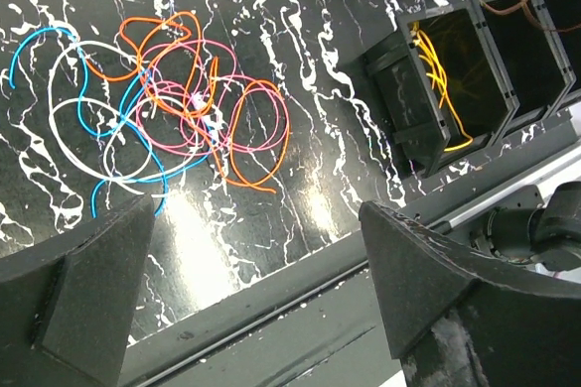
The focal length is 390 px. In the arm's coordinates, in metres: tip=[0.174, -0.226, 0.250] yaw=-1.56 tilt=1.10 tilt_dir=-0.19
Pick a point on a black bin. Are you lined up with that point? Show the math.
Black bin: pixel (485, 104)
Going straight down, the gripper lands at: (171, 223)
Gap right in the picture ≈ 0.368 m
Gap up in the picture ≈ 0.151 m
Picture right, in the arm's axes = (cos(yaw), sin(yaw)) = (cos(-1.56), sin(-1.56)) = (0.011, -1.000)
Picture up, in the arm's axes = (-sin(yaw), cos(yaw)) = (1.000, 0.011)
Move = gap right · picture right + gap up · picture up = 0.368 · (0.011, -1.000) + 0.151 · (1.000, 0.011) = (0.155, -0.366) m
New position = tip + move = (0.174, -0.226) + (0.155, -0.366) = (0.329, -0.592) m
Distance to move = √(0.155² + (-0.366)²) = 0.397 m
Lined up (within 0.02 m)? 0.397 ≥ 0.02, so no
